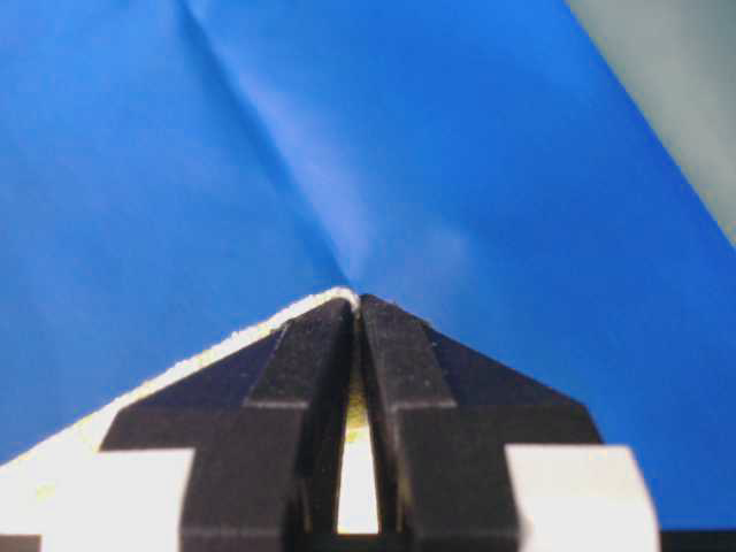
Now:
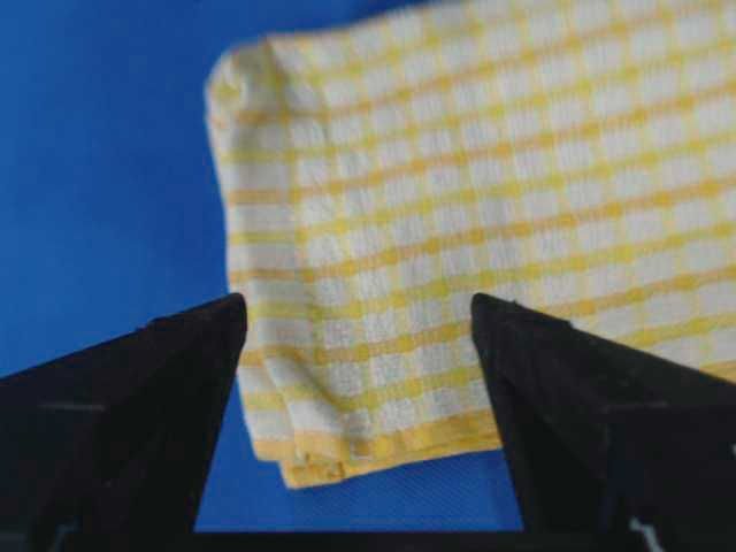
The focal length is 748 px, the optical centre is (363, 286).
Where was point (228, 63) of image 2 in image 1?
out of view
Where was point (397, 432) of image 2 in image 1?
out of view
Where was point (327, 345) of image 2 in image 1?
out of view
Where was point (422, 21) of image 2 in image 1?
out of view
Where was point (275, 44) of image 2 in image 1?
out of view
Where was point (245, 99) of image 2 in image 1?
out of view
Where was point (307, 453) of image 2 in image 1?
out of view
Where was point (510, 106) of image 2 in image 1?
out of view
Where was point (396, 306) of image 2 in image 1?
out of view
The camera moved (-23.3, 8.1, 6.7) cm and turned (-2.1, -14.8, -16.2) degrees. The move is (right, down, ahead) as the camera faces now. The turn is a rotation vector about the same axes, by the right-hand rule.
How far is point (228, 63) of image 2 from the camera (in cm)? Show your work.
Match in image 1: out of view, so can't triangulate
Estimated depth: about 24.7 cm
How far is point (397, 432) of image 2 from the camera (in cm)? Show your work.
Match in image 1: out of view, so can't triangulate
Estimated depth: about 21.4 cm
